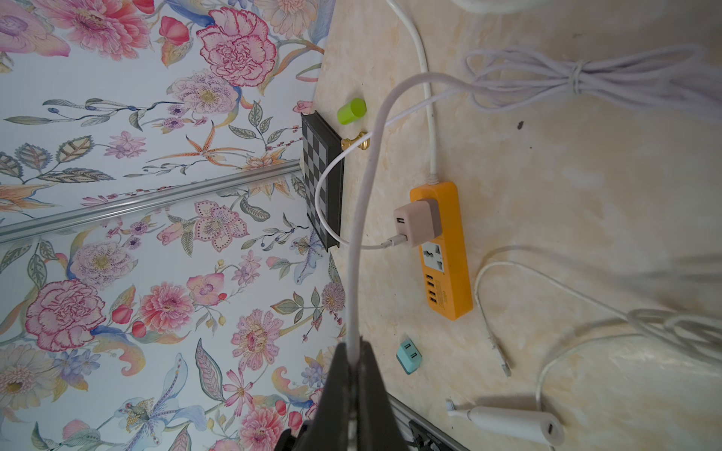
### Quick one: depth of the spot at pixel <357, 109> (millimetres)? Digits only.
406

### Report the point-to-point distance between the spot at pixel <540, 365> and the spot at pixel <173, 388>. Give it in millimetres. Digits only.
812

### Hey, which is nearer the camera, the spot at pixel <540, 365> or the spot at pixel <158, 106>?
spot at pixel <540, 365>

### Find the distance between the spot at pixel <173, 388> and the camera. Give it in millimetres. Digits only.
651

